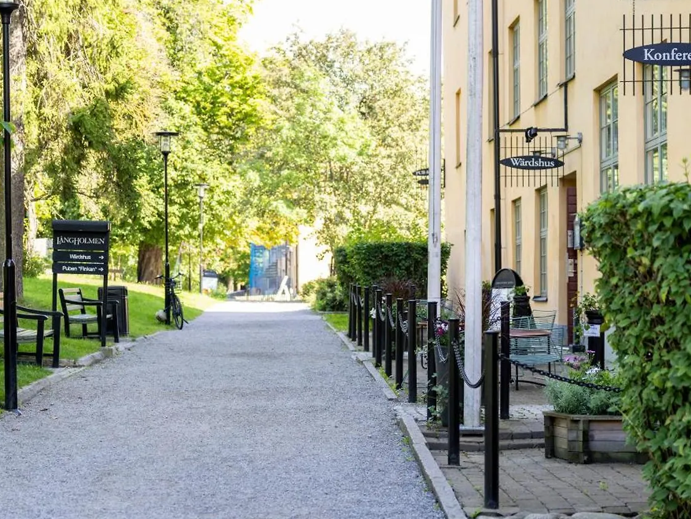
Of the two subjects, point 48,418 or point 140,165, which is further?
point 140,165

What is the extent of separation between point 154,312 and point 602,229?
25080 millimetres

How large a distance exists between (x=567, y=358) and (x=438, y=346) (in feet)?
4.96

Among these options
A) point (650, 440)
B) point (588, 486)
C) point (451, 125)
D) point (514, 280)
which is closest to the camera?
point (650, 440)

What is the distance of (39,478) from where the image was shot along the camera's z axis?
8071mm

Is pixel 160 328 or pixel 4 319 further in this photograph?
pixel 160 328

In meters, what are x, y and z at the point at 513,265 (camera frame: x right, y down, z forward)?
(3.23, 0.11, 22.36)

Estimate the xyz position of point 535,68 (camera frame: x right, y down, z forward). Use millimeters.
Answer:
(3304, -3329, 20216)

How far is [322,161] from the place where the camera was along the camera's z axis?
144 ft

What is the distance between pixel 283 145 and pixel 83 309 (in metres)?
24.1

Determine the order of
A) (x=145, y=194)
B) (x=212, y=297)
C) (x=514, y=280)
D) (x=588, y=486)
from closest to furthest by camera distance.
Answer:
(x=588, y=486) → (x=514, y=280) → (x=145, y=194) → (x=212, y=297)

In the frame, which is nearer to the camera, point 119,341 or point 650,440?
point 650,440

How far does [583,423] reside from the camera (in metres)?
8.39

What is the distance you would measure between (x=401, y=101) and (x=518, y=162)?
30.7 m

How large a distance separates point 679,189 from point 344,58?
143 ft

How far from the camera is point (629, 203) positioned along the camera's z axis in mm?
5104

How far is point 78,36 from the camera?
969 inches

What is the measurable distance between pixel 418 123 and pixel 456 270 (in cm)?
1814

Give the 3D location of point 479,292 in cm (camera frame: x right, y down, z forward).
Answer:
(112, 28, 971)

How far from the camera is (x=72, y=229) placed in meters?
19.6

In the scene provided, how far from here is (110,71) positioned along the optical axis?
25237mm

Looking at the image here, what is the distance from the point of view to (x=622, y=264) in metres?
5.34

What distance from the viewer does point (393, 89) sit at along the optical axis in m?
46.9
